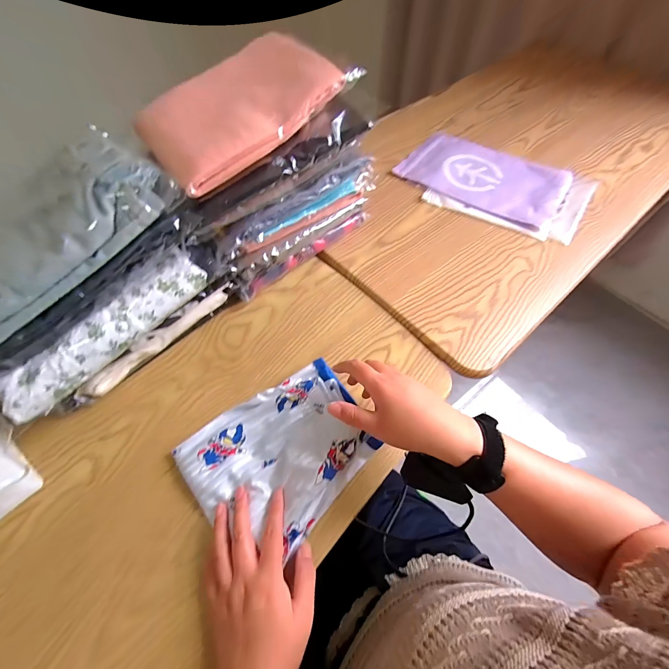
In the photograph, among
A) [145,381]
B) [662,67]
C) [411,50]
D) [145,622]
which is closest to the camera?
[145,622]

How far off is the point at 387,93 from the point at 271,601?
189.5 centimetres

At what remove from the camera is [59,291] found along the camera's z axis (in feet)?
0.946

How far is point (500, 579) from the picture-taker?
36.9 cm

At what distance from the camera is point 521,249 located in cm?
51.3

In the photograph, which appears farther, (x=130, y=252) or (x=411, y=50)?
(x=411, y=50)

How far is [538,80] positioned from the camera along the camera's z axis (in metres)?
1.077

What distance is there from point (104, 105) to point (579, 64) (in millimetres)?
1578

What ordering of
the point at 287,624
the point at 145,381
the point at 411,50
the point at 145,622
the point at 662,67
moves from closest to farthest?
1. the point at 287,624
2. the point at 145,622
3. the point at 145,381
4. the point at 662,67
5. the point at 411,50

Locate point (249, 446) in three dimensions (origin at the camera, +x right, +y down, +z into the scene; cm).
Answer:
(-10.2, 13.4, 35.3)

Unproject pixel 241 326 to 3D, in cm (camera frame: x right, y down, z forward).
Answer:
(-14.2, -1.2, 45.1)

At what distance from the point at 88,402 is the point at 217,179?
0.323 m

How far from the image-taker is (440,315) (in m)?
0.448

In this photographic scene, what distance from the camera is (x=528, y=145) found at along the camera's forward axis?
683 mm

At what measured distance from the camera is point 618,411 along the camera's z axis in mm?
1171

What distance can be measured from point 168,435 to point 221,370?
0.102 metres

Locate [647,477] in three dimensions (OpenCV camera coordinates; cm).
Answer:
(117.7, 53.9, 111.4)

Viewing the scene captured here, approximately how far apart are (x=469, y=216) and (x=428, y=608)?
570 mm

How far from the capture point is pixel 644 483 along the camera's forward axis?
1.116 meters

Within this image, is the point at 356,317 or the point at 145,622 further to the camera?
the point at 356,317

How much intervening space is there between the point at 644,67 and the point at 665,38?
0.068m

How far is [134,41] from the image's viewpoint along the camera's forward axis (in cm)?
98.1

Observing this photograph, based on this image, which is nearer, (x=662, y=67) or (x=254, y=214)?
(x=254, y=214)
